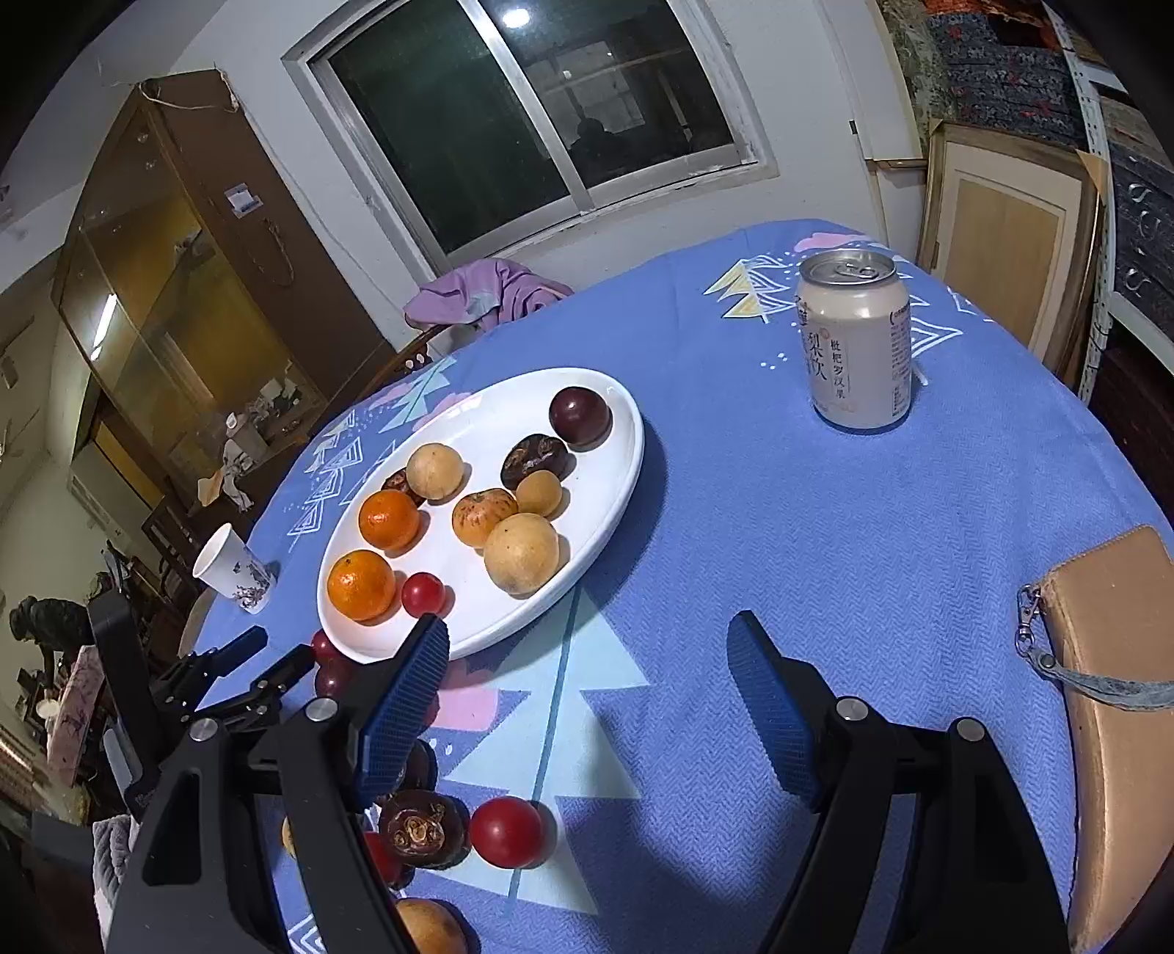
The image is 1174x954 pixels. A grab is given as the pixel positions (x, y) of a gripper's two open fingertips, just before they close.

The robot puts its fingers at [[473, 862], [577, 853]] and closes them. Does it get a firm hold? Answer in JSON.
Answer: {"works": true}

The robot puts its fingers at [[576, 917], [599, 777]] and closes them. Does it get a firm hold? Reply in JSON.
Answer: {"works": false, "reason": "misses"}

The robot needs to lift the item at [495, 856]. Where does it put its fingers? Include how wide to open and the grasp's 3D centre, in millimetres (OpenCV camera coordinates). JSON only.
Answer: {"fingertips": [[512, 892], [526, 775]], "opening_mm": 55, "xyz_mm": [-29, 137, 148]}

